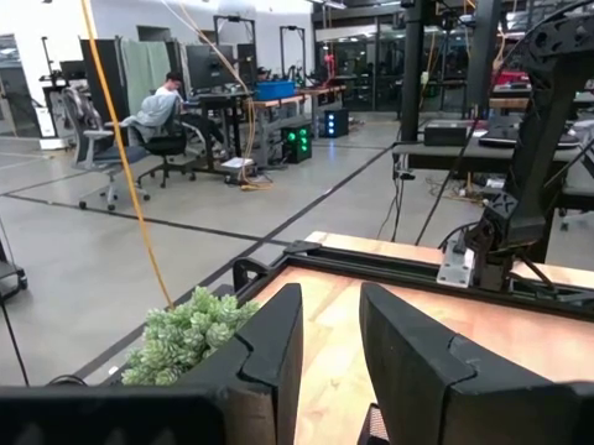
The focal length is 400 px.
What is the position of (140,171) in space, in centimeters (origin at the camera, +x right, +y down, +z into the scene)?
(-186.6, -61.0, 473.4)

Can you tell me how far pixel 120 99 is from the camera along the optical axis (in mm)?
5167

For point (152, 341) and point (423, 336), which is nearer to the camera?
point (423, 336)

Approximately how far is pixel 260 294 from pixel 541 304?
0.443 m

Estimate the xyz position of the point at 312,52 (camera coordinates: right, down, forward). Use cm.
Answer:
(21.3, -238.4, 563.2)

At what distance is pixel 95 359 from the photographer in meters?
1.824

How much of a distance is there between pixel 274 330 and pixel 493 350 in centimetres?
55.9

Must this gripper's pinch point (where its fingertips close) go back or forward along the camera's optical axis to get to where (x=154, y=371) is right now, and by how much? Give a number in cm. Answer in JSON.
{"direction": "forward", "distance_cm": 26.9}

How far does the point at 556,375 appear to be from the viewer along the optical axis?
0.493 meters

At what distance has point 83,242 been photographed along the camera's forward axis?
3.102 metres

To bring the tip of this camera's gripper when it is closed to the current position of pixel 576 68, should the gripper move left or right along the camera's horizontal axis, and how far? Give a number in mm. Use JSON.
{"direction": "right", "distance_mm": 320}

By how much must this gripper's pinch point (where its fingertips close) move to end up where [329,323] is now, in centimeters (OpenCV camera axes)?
(4.1, 13.4, 50.2)

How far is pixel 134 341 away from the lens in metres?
1.920

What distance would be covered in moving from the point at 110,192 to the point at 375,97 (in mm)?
3668

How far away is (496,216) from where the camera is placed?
595 millimetres

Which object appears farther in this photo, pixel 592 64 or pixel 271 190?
pixel 271 190

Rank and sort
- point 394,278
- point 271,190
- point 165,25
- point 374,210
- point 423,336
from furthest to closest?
point 165,25
point 271,190
point 374,210
point 394,278
point 423,336

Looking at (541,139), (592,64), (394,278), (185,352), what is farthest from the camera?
(394,278)

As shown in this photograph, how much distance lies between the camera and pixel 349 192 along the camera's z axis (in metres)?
3.953

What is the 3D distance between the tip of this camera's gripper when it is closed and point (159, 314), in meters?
0.347

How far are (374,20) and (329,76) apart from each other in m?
0.893

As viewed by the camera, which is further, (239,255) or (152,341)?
(239,255)

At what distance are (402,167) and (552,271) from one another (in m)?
0.554

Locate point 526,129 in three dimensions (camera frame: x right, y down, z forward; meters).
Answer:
(0.308, -0.125, 0.541)

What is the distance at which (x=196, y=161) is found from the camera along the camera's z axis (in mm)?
4800

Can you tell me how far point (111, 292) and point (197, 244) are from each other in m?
0.772

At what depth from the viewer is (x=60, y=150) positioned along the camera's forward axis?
230.77 inches
